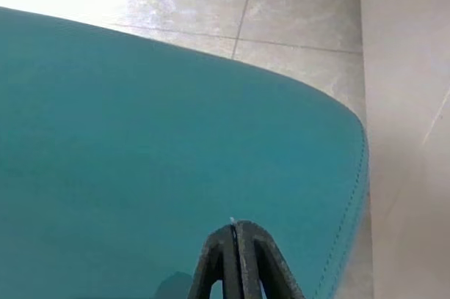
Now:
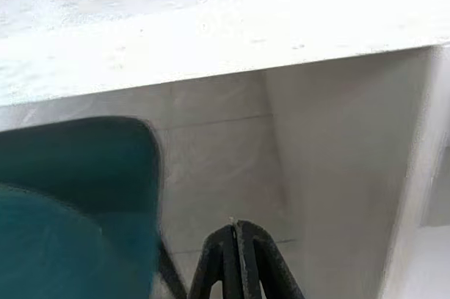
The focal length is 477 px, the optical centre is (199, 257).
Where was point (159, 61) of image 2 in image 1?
out of view
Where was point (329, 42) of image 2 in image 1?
out of view
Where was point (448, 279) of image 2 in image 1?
out of view
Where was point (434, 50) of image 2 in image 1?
out of view
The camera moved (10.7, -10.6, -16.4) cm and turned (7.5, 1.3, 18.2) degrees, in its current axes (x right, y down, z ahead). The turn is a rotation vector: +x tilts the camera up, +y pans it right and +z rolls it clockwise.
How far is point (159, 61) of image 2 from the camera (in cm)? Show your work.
Match in image 1: out of view, so can't triangulate
Depth by eye ~ 28.2 cm
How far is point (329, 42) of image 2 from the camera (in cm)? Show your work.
Match in image 1: out of view, so can't triangulate
Depth by eye ~ 27.2 cm
